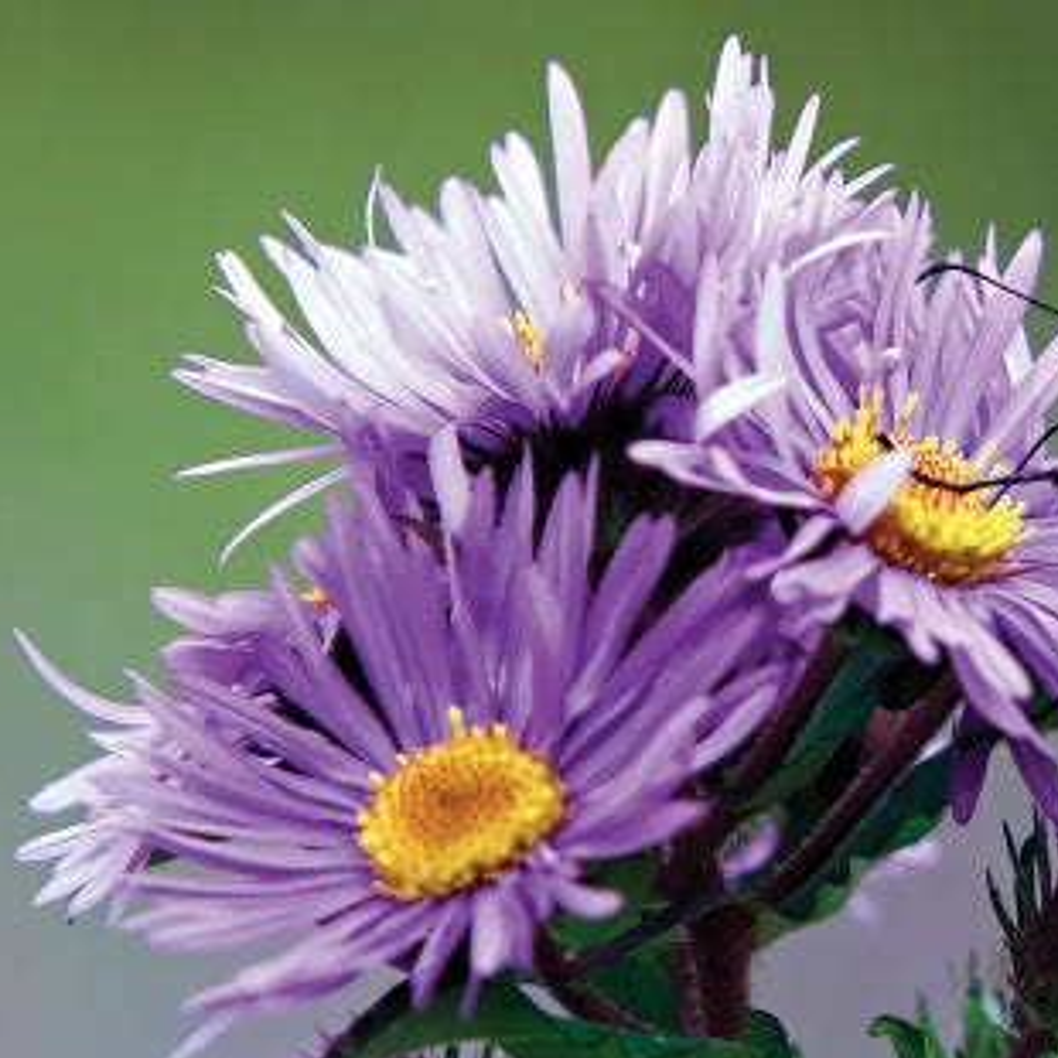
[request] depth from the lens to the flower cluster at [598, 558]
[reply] It's roughly 25.0 cm from the lens.
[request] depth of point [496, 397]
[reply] It's roughly 24.9 cm from the lens.
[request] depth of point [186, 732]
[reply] It's roughly 24.1 cm from the lens.
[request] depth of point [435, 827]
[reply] It's roughly 24.0 cm from the lens.
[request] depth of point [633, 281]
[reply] It's roughly 24.7 cm from the lens.
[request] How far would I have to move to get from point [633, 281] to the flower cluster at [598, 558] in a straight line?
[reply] Estimated: 1.6 cm.
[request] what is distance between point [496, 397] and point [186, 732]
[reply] Approximately 2.7 cm.
